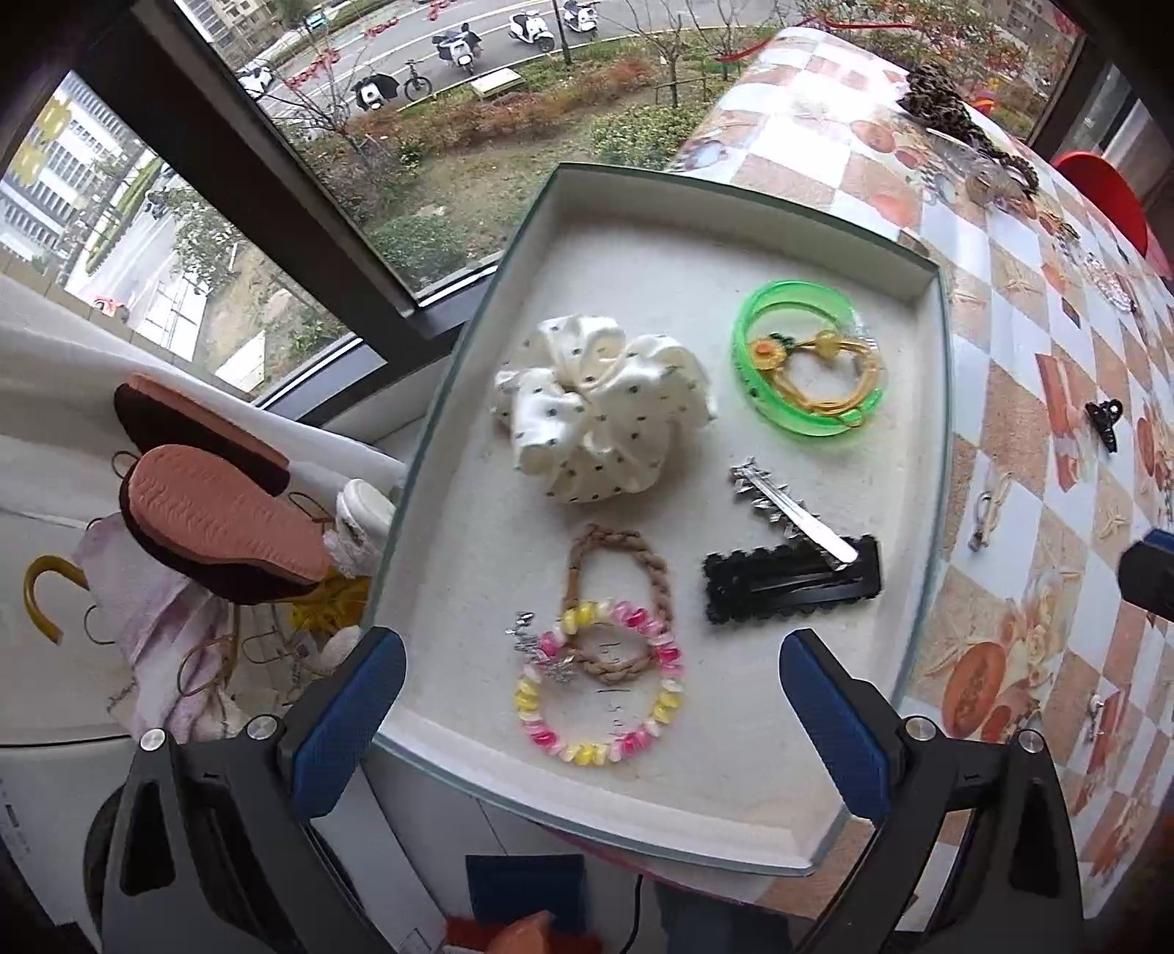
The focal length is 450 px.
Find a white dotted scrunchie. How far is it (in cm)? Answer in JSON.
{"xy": [602, 411], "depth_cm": 14.6}
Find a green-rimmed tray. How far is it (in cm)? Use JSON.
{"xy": [737, 198], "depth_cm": 18.0}
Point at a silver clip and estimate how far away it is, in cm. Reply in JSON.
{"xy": [796, 514], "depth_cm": 17.2}
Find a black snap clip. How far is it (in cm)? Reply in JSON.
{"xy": [792, 583], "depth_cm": 16.7}
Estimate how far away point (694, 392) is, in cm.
14.5
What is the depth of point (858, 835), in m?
0.15
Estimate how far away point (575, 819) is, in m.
0.15
